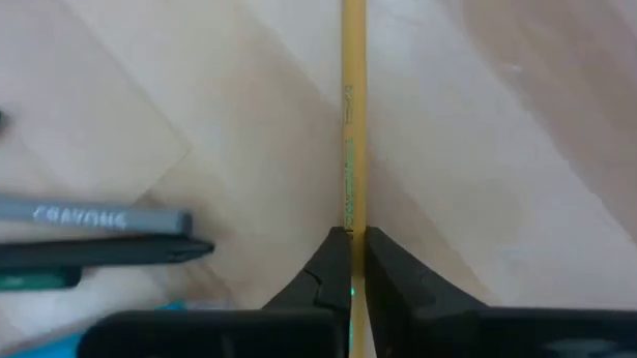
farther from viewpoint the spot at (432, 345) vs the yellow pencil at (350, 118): the yellow pencil at (350, 118)
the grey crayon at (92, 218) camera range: 10 centimetres
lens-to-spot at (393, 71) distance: 10 centimetres
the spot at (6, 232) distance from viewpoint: 10 centimetres
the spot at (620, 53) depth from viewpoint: 10 centimetres
